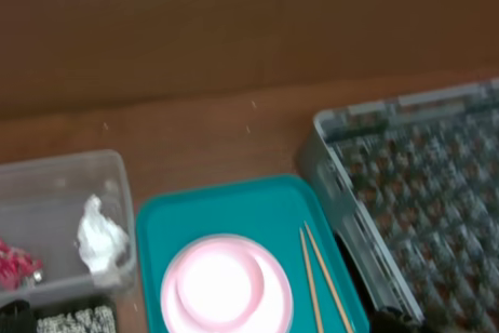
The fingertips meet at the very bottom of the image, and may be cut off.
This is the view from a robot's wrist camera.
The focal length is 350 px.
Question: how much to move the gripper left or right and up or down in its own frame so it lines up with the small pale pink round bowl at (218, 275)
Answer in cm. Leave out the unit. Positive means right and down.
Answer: [2.1, 26.1]

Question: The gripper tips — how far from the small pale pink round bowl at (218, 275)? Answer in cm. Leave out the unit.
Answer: 43.2

